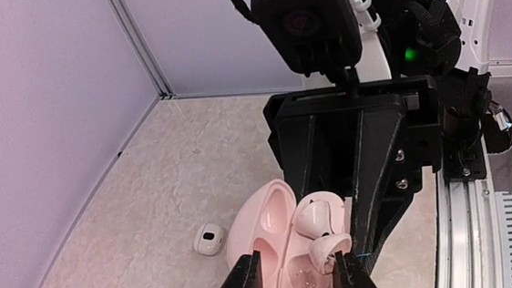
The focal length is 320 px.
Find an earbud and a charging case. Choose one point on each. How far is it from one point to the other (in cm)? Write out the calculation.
Earbud: pixel (312, 222), depth: about 11.8 cm
Charging case: pixel (261, 229), depth: about 11.4 cm
Offset in the image plane: about 1.9 cm
Depth offset = 11.8 - 11.4 = 0.4 cm
Distance = sqrt(offset in the image plane^2 + depth offset^2) = sqrt(1.9^2 + 0.4^2) = 1.9 cm
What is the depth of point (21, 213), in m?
0.472
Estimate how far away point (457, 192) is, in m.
0.426
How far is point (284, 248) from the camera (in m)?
0.114
